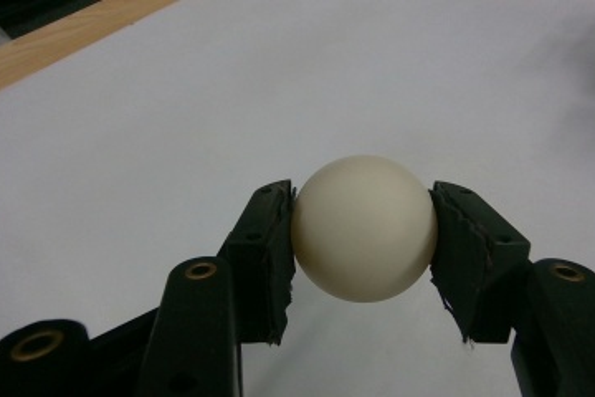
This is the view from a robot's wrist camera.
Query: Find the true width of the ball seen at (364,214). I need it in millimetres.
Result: Something like 32mm.
